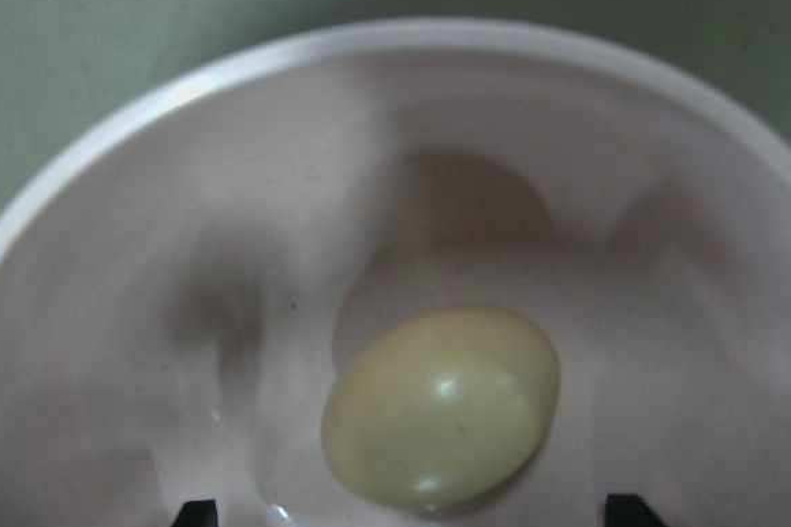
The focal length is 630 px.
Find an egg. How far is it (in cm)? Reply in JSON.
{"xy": [443, 404], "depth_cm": 13.5}
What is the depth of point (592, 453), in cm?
15.6
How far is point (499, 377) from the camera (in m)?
0.14
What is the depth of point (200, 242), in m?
0.14
